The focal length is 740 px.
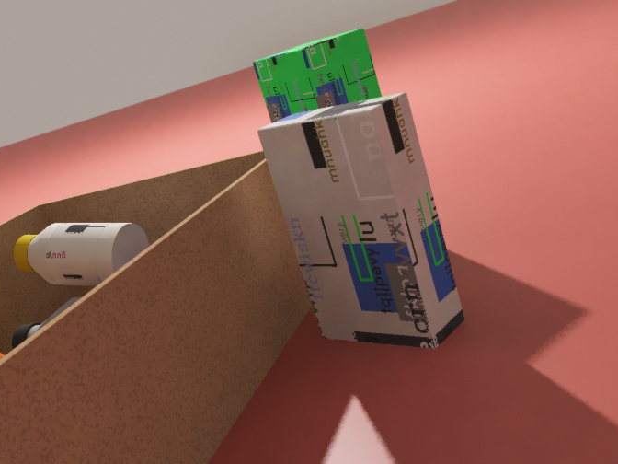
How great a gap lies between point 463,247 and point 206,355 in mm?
265

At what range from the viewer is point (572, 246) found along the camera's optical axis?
539 millimetres

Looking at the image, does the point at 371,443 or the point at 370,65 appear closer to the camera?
the point at 371,443

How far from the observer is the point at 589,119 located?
884 mm

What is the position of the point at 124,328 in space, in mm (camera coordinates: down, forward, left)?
(47, 357, 90)

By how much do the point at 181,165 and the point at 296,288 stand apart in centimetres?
102.5

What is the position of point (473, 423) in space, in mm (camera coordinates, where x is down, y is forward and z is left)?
(95, 367, -81)

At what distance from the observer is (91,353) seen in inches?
13.08

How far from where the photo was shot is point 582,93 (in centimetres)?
103.5

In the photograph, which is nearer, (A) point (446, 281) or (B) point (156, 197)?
(A) point (446, 281)

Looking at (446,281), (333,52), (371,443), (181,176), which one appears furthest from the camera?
(181,176)

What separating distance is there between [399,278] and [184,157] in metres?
1.243

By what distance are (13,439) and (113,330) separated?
0.077 m

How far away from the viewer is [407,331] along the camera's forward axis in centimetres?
45.9

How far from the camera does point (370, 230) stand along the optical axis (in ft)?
1.462

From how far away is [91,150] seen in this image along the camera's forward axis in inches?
99.06

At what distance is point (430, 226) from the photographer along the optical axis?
450 millimetres
